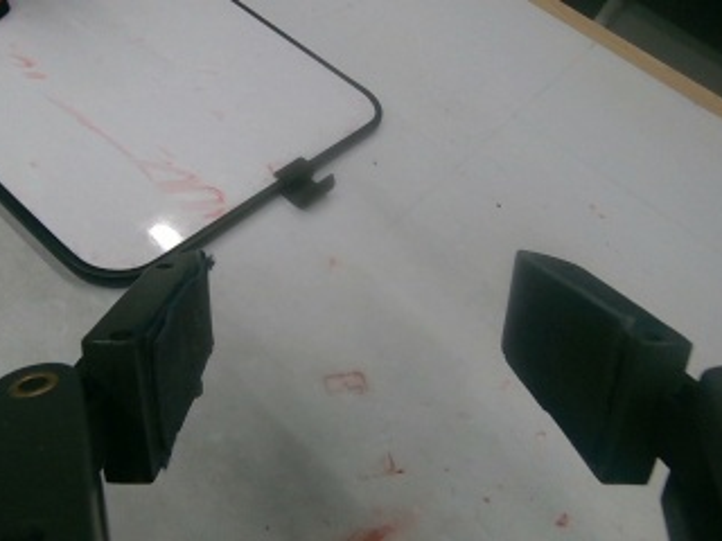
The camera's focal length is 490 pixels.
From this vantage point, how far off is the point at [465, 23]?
Approximately 0.330 meters.
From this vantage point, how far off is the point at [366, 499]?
Approximately 0.136 meters.
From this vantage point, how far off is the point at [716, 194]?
Approximately 0.297 meters.
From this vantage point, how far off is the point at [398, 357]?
Approximately 0.166 meters.
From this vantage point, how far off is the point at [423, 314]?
Approximately 0.180 meters.
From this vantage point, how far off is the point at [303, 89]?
Approximately 0.231 meters.
